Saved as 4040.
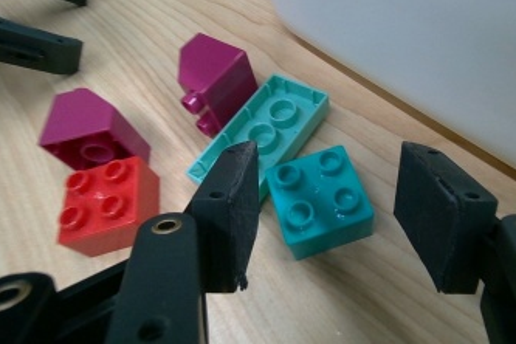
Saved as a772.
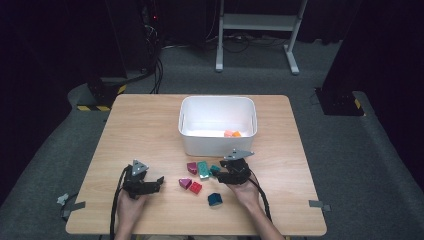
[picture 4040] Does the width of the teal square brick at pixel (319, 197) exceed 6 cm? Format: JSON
{"value": false}
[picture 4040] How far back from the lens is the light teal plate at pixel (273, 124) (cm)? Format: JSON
{"value_cm": 15.2}
